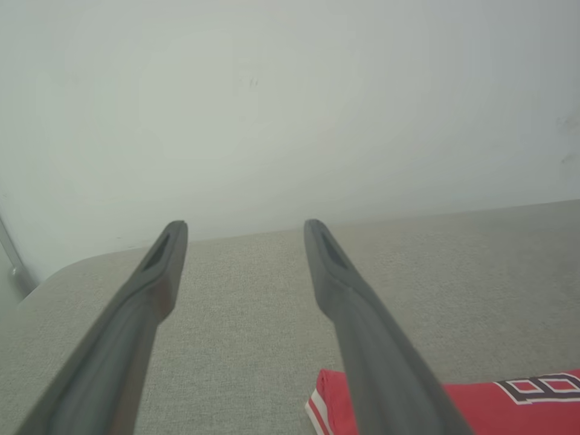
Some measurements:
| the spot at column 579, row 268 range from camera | 14.7 inches |
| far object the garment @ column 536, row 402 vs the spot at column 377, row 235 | the spot at column 377, row 235 |
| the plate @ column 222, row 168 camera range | not in frame |
